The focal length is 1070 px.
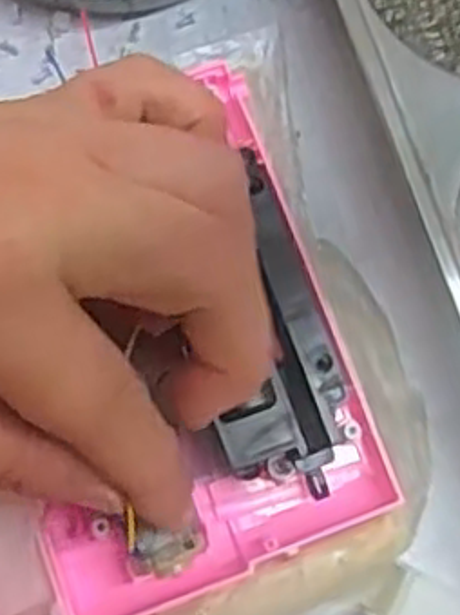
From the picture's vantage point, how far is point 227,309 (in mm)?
224

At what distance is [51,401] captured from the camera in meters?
0.218

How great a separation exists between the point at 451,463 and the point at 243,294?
12.5 cm

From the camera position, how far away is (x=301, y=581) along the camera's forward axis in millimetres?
283

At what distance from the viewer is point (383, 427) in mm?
299

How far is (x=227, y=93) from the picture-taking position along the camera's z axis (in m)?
0.302

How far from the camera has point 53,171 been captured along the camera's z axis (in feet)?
0.733

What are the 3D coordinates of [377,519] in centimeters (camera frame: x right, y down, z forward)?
(3.9, 5.5, 28.5)

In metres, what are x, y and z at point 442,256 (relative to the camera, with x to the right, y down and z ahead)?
(0.060, -0.015, 0.302)

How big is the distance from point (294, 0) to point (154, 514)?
0.606 feet

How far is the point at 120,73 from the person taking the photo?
24.9 centimetres

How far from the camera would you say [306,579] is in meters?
0.283

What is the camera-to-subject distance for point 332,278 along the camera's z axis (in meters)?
0.306

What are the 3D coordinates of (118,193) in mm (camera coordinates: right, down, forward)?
(-23, -24, 222)
